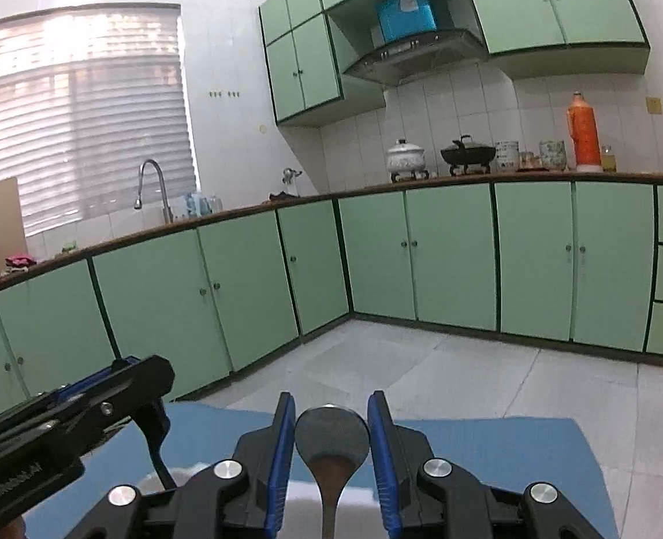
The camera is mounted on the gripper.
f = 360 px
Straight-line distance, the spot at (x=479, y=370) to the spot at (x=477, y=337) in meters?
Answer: 0.34 m
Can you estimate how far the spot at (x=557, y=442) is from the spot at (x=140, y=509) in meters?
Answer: 0.37 m
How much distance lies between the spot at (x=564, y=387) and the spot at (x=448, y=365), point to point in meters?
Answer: 0.54 m
